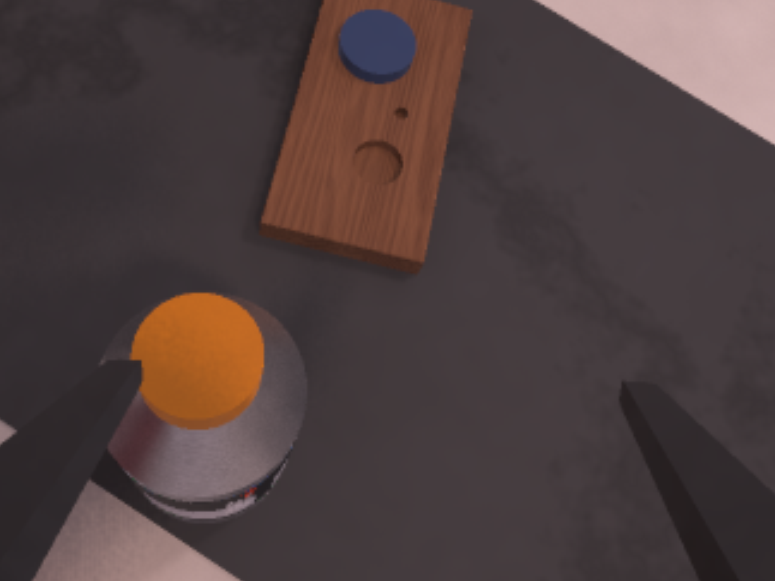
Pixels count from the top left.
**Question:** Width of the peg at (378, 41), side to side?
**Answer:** Approx. 3 centimetres

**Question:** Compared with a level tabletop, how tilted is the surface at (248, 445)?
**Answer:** Approx. 57 deg

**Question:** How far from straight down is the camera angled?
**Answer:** Approx. 22 deg

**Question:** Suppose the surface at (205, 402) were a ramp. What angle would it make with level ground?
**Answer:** Approx. 1 deg

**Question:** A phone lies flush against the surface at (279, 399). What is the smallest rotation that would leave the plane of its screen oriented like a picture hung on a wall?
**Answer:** Approx. 33 deg

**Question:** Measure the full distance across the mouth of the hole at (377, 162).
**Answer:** Approx. 2 centimetres

